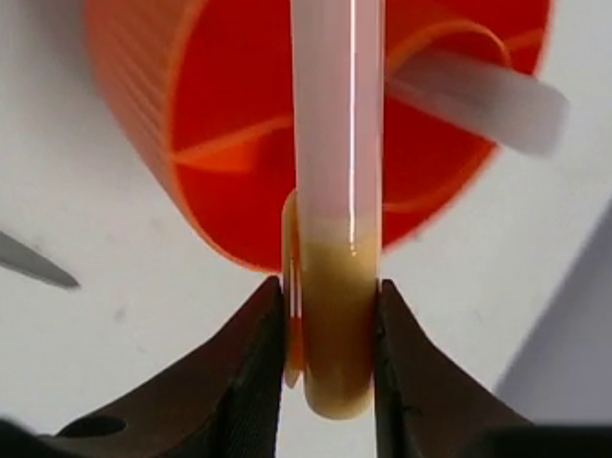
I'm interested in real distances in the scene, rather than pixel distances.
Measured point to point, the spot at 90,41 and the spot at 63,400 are 200 mm apart.
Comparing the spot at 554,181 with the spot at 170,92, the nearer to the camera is the spot at 170,92.
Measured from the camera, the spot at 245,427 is 74 mm away.
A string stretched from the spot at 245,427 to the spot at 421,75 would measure 160 mm.
